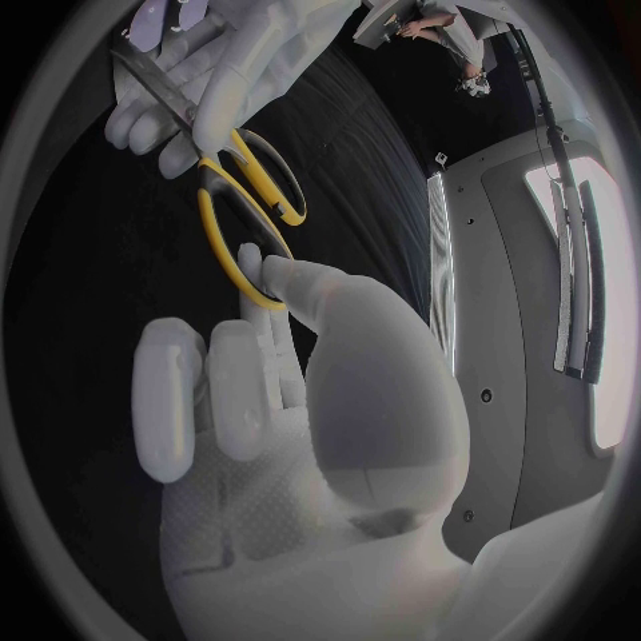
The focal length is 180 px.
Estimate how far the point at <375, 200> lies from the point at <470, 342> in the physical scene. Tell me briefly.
About 105.6 centimeters, straight-line.
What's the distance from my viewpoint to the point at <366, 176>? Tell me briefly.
Roughly 95.3 centimeters.
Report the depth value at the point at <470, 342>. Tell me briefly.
103.7 centimeters or so.
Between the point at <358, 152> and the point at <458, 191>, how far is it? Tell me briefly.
Around 158.8 centimeters.
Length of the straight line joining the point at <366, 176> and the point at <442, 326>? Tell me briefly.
Around 107.6 centimeters, point to point.
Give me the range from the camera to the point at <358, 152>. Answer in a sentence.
It's about 92.9 centimeters away.
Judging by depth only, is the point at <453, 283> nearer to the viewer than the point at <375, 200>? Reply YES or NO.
NO.
